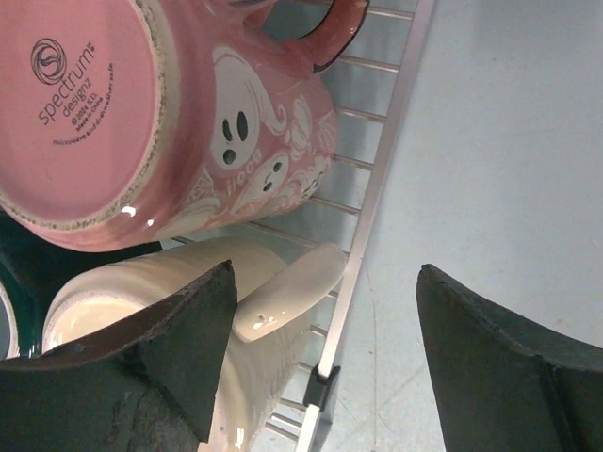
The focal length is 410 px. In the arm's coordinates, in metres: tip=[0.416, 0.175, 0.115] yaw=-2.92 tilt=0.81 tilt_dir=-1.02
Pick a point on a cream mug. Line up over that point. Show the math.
Cream mug: at (280, 287)
Going straight down, the gripper lands at: (332, 267)
Gap right in the picture ≈ -0.013 m
Gap up in the picture ≈ -0.005 m
Picture right, in the arm's axes = (cos(yaw), sin(yaw)) = (cos(-2.92), sin(-2.92)) = (-0.976, -0.220)
Picture up, in the arm's axes = (-sin(yaw), cos(yaw)) = (0.220, -0.976)
Move = gap right × picture right + gap up × picture up = -0.013 × (-0.976, -0.220) + (-0.005) × (0.220, -0.976) = (0.012, 0.008) m
Goal = tip + move = (0.416, 0.175) + (0.012, 0.008) = (0.428, 0.183) m
Distance to move = √(0.012² + 0.008²) = 0.014 m
Lined up before moving (within 0.02 m)? 0.014 < 0.02, so yes
